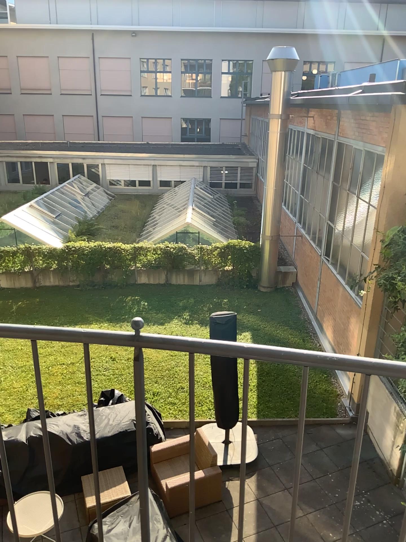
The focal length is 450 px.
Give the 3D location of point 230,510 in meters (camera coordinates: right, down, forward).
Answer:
(0.07, 0.60, 1.13)

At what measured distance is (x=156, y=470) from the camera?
115 centimetres

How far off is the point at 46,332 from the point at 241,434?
514 millimetres

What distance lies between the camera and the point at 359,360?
0.93 m

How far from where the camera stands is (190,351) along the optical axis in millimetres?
1044

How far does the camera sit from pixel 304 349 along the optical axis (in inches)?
63.2

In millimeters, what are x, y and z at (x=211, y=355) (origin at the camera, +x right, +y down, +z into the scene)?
(17, 194, 1013)

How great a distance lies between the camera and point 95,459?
115 cm

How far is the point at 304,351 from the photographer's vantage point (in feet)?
3.13

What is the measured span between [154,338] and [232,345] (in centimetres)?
18

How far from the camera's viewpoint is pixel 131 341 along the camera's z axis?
3.35 feet

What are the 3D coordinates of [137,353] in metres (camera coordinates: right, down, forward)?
(-0.15, 0.19, 1.04)

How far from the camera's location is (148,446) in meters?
1.14

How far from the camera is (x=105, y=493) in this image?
1.18m
